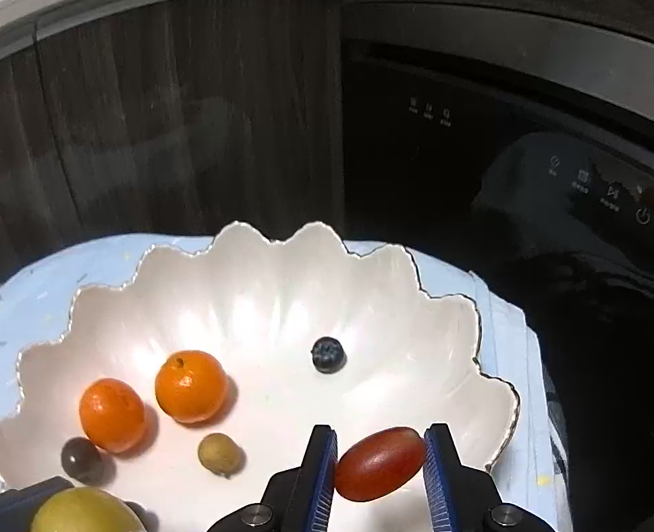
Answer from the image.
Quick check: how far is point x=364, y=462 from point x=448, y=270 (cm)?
23.7 centimeters
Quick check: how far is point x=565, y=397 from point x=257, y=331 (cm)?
28.4 centimeters
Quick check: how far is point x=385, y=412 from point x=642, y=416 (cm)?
21.8 centimeters
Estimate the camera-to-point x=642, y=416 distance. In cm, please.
24.2 centimeters
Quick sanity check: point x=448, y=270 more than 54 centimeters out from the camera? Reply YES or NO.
NO
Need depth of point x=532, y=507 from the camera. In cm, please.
16.6 centimeters
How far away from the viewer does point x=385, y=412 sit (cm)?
22.0 centimeters
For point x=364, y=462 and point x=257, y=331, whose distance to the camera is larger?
point x=257, y=331
